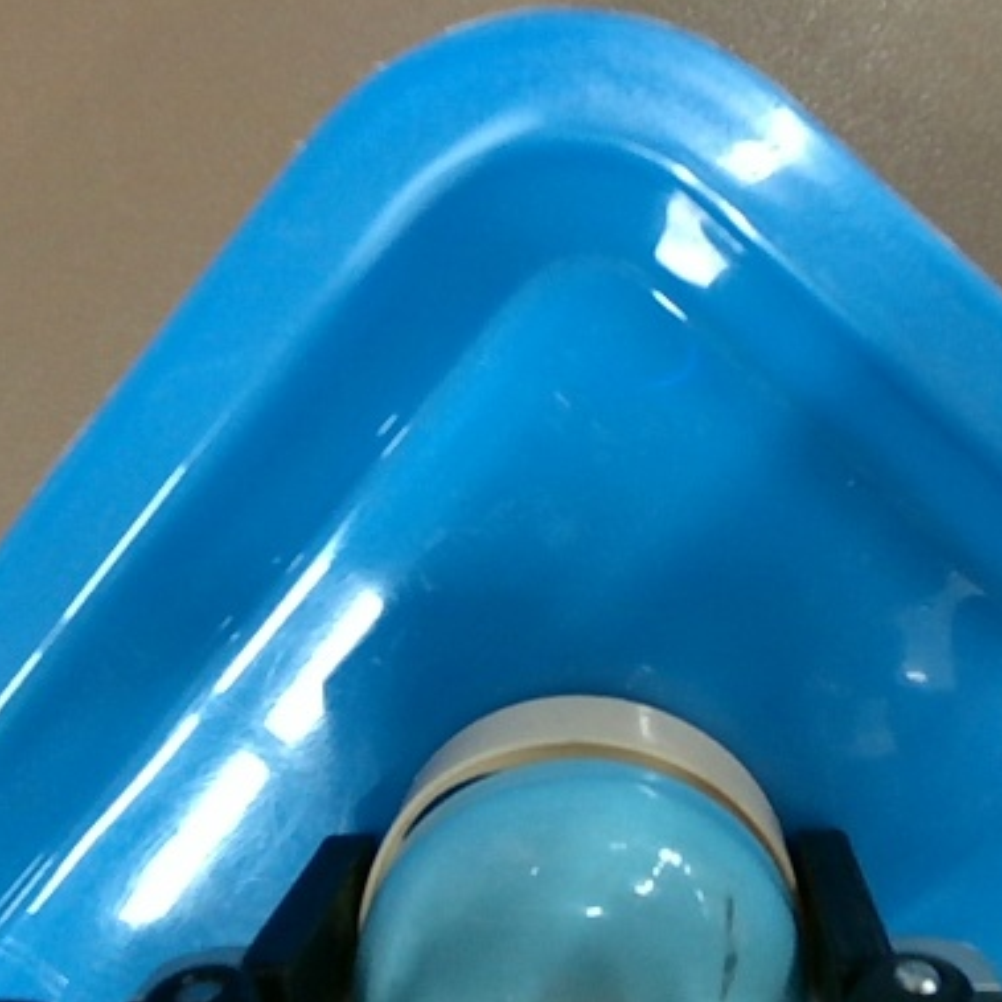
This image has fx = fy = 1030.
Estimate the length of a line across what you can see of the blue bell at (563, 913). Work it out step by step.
True size ≈ 5.3 cm
Edges: (360, 913), (799, 913)
Apparent size = 799 - 360 = 439 px
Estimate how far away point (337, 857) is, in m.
0.146
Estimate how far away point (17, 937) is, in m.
0.159
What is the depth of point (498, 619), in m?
0.149
